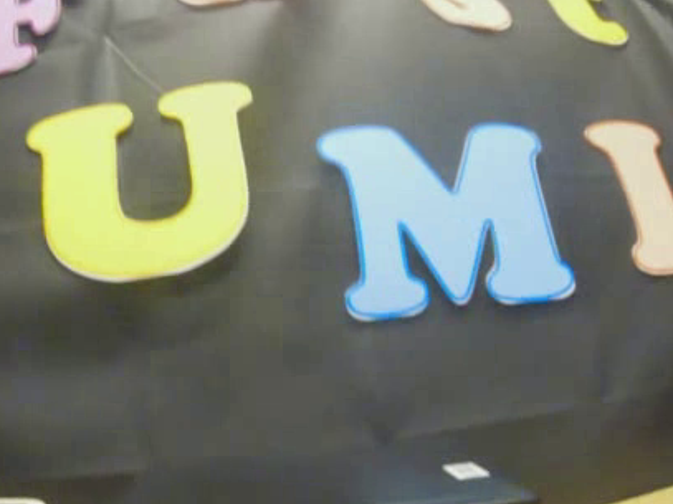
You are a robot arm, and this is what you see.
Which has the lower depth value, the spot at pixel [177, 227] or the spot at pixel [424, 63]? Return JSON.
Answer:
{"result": "spot at pixel [177, 227]"}
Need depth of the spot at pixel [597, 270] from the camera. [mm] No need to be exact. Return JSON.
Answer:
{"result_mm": 758}
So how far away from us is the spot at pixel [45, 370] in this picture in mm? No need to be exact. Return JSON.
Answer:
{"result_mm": 620}
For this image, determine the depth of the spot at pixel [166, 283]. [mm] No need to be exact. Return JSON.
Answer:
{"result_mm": 680}
